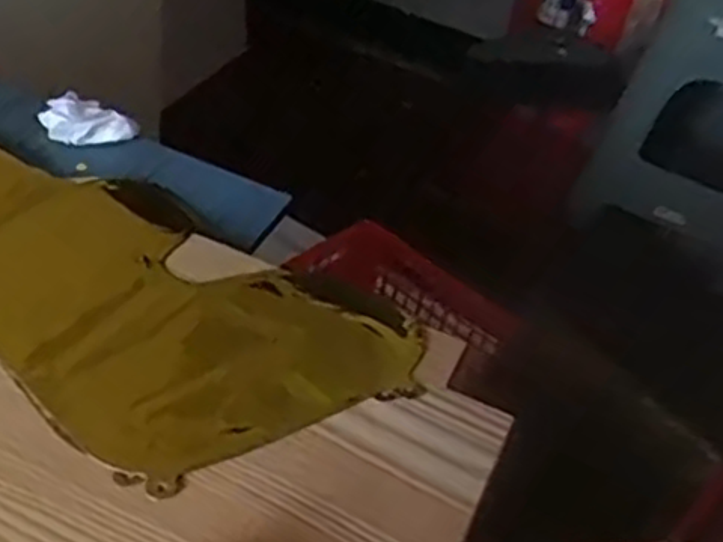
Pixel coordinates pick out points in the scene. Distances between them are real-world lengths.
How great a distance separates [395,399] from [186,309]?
0.462 ft

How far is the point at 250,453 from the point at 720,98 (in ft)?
5.841

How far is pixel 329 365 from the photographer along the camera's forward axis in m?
0.577

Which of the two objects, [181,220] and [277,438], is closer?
[277,438]

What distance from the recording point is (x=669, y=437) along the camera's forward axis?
0.905m

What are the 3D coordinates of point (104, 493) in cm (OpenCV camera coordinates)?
(-13.4, 11.6, 48.2)

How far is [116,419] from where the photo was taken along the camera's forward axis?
20.66 inches

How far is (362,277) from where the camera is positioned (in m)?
1.169

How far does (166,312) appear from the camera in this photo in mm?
579

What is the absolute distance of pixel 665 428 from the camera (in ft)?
2.982

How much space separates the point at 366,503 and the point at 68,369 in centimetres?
18.9

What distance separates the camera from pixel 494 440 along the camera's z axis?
552 mm

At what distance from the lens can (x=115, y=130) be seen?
72.6 cm

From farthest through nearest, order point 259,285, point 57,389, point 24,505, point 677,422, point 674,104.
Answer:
point 674,104
point 677,422
point 259,285
point 57,389
point 24,505

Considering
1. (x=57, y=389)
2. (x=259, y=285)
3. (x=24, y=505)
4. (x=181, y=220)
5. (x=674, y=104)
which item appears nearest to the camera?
(x=24, y=505)

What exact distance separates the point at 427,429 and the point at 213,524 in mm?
139

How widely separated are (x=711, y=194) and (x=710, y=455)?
151.0 centimetres

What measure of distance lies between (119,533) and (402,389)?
0.621 feet

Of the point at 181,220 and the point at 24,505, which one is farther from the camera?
the point at 181,220

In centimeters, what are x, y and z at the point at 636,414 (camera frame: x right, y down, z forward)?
(25.2, 13.2, 90.7)

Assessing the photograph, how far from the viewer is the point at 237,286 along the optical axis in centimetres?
60.0

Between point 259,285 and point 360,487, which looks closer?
point 360,487

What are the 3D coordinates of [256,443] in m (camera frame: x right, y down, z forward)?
(-0.060, 0.098, 0.536)
